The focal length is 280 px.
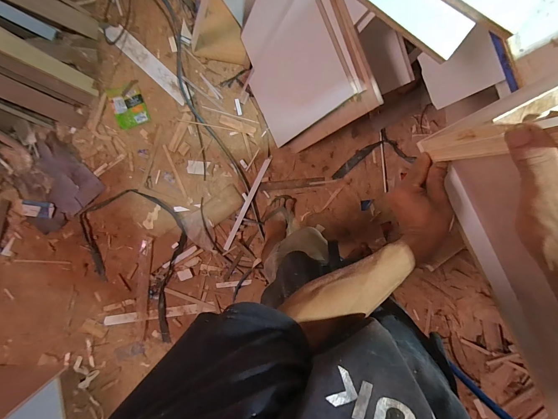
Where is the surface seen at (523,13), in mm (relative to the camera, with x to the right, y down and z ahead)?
(365, -293, 410)

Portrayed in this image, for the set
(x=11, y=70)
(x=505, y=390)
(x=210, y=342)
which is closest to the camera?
(x=210, y=342)

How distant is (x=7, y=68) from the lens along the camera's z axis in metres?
1.028

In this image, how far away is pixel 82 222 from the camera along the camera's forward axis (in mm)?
1336

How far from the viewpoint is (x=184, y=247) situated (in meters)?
1.304

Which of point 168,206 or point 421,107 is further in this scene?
point 168,206

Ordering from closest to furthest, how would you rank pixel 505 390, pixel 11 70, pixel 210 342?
pixel 210 342, pixel 11 70, pixel 505 390

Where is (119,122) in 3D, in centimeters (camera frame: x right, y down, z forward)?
(-73.5, -40.2, 126.3)

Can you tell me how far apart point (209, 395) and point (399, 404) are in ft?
0.478

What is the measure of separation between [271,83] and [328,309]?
100.1 centimetres

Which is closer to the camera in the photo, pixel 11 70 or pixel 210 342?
pixel 210 342

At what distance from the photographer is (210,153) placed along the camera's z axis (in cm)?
125.3

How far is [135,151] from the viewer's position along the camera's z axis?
1284 millimetres

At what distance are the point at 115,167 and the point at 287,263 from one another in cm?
109.9

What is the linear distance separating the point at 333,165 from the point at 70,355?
5.462ft

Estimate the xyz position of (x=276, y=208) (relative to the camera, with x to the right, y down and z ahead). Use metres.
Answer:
(-0.013, -0.007, 1.245)

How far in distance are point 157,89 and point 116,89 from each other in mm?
191

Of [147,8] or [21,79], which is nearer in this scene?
[21,79]

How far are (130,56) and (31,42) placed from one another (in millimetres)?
347

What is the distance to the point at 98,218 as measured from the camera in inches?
52.91

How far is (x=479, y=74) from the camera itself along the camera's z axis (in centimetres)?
58.7

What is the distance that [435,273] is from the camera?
121.3 centimetres

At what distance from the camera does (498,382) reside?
1.202 m
